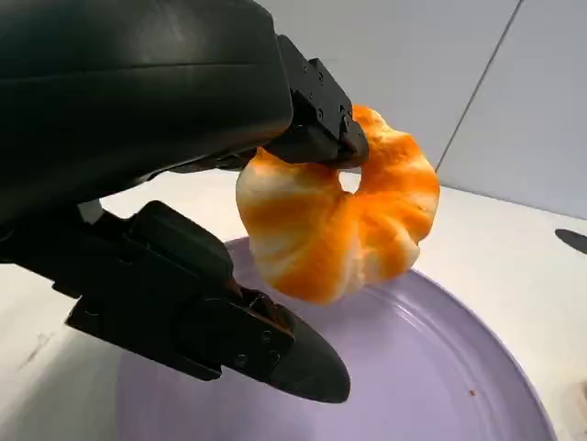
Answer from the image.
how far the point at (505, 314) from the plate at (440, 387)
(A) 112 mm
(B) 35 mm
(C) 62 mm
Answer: (A)
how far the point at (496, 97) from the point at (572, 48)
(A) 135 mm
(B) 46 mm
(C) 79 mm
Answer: (C)
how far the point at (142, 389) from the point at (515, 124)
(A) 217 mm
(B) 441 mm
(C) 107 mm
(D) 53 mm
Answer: (B)
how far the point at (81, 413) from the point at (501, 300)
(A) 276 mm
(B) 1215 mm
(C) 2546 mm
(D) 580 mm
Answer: (A)
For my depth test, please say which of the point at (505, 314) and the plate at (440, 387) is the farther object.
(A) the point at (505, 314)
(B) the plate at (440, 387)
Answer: (A)
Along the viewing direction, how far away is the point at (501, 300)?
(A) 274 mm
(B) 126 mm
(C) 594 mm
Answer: (A)
